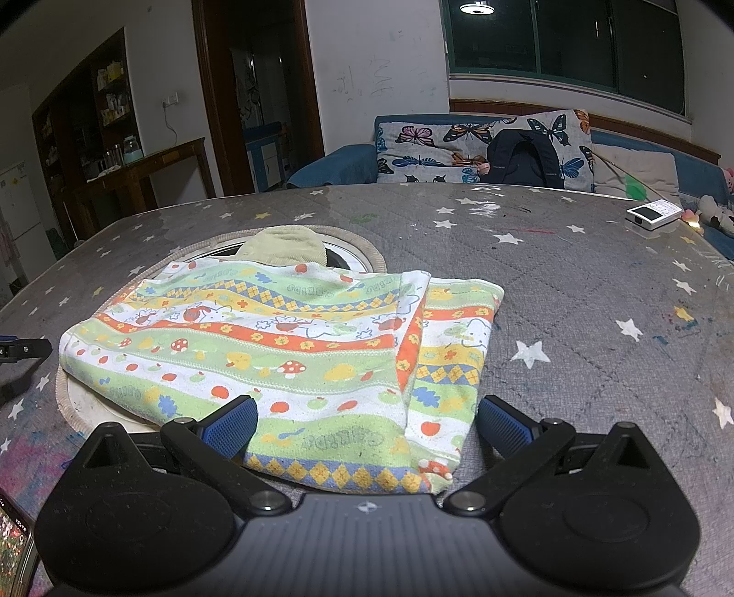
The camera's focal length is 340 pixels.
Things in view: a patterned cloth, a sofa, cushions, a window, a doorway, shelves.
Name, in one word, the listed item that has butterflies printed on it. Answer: Cushions
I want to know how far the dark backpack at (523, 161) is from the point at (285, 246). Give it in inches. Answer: The distance is about 51.4 inches.
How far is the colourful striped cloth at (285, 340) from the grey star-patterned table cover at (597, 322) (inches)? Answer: My estimate is 8.1 inches.
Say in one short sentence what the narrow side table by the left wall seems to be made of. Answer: It seems to be made of wood.
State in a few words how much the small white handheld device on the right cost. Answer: Can't tell from the photo.
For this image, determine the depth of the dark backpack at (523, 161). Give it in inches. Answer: Maybe 47.3 inches.
